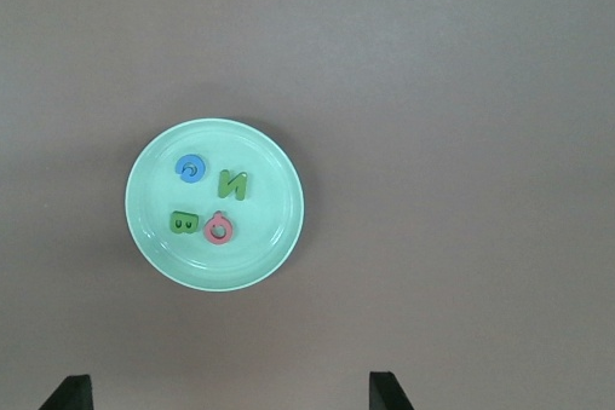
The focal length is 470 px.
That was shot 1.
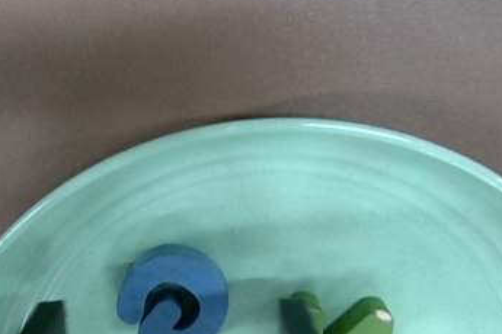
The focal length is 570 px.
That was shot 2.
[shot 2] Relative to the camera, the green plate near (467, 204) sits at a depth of 15.0 cm.
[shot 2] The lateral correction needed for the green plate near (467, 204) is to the right.
